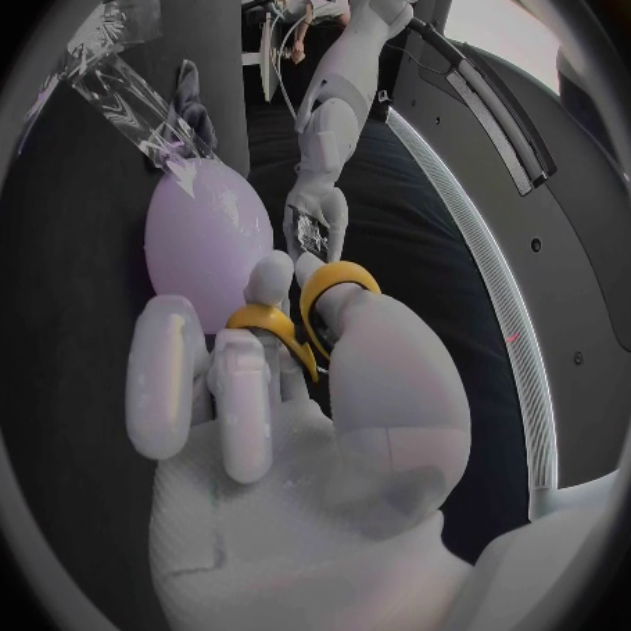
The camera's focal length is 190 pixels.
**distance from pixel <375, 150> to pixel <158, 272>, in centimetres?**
approximately 209.0 cm

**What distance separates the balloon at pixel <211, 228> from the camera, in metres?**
approximately 0.142 m

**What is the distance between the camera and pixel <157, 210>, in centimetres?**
approximately 12.7 cm

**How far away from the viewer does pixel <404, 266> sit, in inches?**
approximately 39.6 in

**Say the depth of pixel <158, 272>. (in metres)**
approximately 0.143 m

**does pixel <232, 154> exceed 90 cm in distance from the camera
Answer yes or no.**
no

